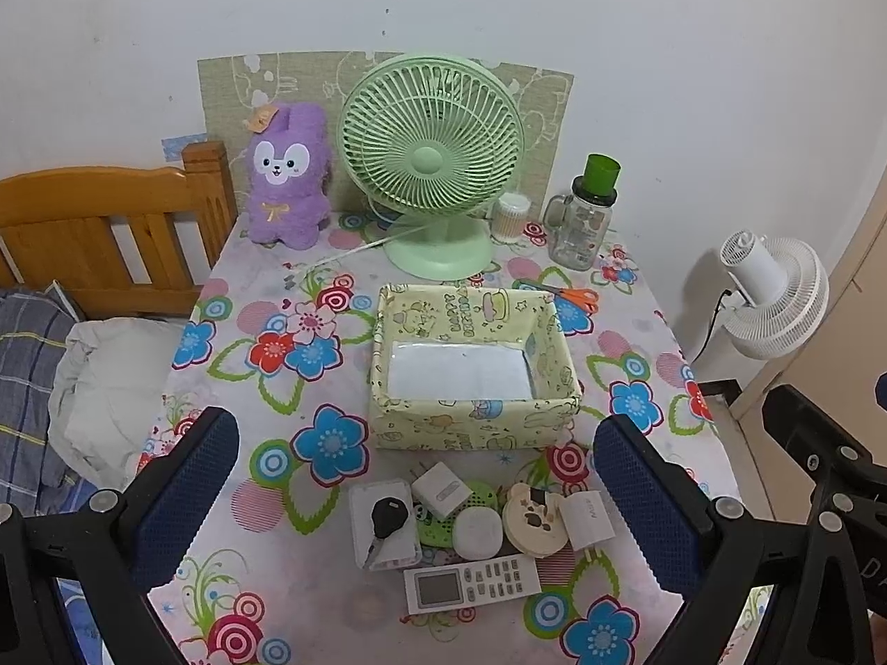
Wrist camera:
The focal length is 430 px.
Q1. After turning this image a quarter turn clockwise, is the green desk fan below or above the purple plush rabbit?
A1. below

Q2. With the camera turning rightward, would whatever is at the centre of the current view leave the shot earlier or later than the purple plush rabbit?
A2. later

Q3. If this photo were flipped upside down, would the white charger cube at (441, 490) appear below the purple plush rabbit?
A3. no

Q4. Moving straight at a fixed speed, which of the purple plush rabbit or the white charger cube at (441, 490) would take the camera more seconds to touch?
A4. the purple plush rabbit

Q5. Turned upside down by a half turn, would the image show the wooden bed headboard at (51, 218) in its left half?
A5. no

